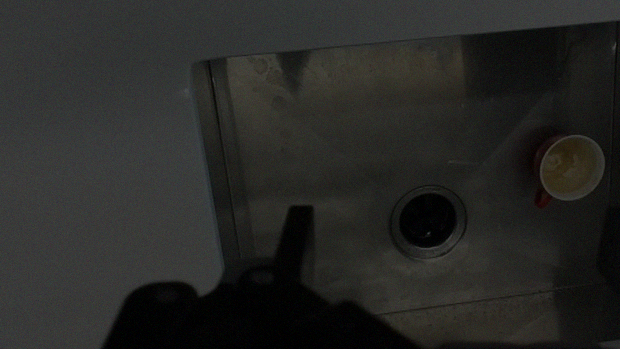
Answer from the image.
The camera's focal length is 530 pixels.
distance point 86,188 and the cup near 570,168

Approximately 23.3 inches

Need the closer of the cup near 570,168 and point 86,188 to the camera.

Point 86,188

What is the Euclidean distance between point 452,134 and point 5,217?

Approximately 20.4 inches

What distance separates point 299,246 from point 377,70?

Approximately 21.1 inches

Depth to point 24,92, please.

Approximately 22.0 inches

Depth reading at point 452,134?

Approximately 26.6 inches

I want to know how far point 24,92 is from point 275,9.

Approximately 10.4 inches

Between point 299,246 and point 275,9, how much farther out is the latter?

Approximately 16.1 inches

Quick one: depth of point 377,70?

Approximately 25.3 inches

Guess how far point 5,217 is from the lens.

Approximately 23.3 inches

